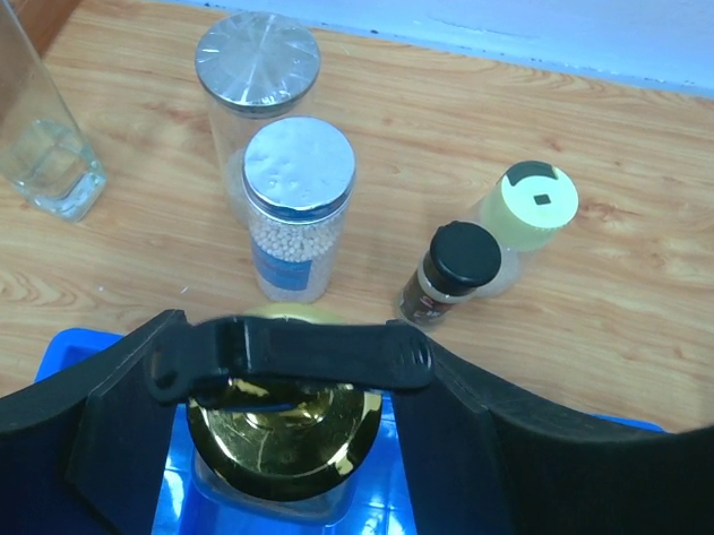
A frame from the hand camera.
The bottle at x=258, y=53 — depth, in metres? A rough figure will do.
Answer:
0.27 m.
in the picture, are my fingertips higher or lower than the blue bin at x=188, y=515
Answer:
Higher.
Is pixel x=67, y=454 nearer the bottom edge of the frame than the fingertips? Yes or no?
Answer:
Yes.
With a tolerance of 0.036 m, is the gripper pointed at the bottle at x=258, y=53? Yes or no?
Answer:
Yes.
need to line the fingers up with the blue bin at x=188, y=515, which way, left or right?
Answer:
Left.
